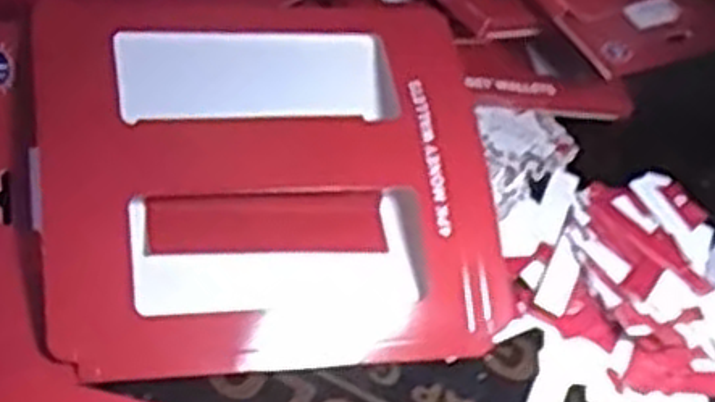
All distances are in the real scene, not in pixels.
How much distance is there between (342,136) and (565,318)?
0.478 ft

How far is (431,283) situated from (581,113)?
0.604 feet

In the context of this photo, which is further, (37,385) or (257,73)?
(257,73)

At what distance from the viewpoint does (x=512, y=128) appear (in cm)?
61.5

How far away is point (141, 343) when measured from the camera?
46.6 centimetres

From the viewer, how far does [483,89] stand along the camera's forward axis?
616 millimetres

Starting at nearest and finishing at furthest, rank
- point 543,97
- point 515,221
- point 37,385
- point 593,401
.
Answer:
point 37,385 < point 593,401 < point 515,221 < point 543,97

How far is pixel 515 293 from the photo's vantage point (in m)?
0.548

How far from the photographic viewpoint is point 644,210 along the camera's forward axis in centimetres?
60.8

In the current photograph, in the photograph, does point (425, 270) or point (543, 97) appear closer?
point (425, 270)

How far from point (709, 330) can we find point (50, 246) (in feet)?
1.089

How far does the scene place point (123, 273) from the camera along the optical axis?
0.476 metres

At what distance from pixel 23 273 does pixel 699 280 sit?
351 millimetres

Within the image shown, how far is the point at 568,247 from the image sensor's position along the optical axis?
1.869 feet

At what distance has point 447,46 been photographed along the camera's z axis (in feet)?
1.954

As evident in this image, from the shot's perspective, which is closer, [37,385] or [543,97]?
[37,385]

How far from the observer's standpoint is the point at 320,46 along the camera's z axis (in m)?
0.560

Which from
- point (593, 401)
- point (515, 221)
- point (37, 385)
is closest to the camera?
point (37, 385)

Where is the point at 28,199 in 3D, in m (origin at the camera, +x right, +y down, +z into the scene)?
(-0.154, -0.001, 0.478)

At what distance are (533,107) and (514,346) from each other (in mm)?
172

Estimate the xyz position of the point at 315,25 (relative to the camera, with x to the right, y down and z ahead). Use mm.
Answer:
(-23, -93, 561)

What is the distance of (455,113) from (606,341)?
0.140 meters

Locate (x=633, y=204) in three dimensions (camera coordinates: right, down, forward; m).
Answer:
(0.153, 0.002, 0.608)
